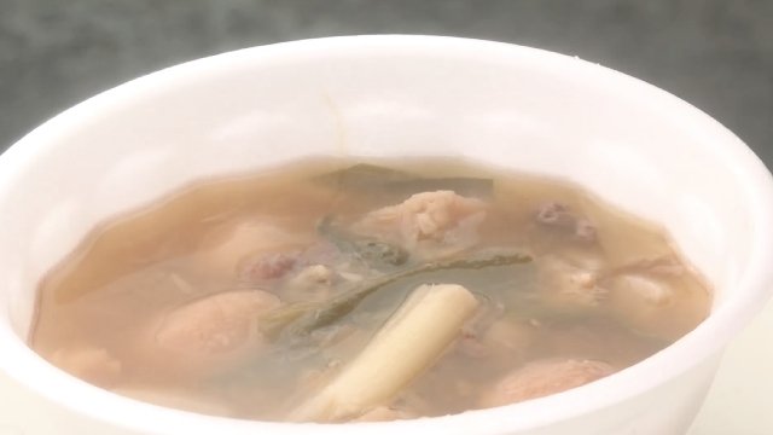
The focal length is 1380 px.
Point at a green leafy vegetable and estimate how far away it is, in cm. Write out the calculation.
Location: (367, 289)
Opposite edges: (261, 328), (527, 255)
Size in the image = sqrt((527 - 261)^2 + (328 - 255)^2) = 276 px
Real size: about 4.9 cm
Depth = focal length * real size / size in the image = 1380 * 4.9 / 276 = 24.5 cm
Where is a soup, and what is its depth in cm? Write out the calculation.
Location: (364, 295)
Opposite edges: (40, 309), (702, 280)
Size in the image = sqrt((702 - 40)^2 + (309 - 280)^2) = 663 px
Real size: about 12.3 cm
Depth = focal length * real size / size in the image = 1380 * 12.3 / 663 = 25.6 cm
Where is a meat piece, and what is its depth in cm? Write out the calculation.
Location: (204, 335)
Opposite edges: (133, 360), (278, 305)
Size in the image = sqrt((278 - 133)^2 + (360 - 305)^2) = 155 px
Real size: about 2.7 cm
Depth = focal length * real size / size in the image = 1380 * 2.7 / 155 = 24.0 cm
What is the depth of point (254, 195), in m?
0.290
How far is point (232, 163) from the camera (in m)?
0.293
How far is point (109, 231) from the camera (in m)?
0.276
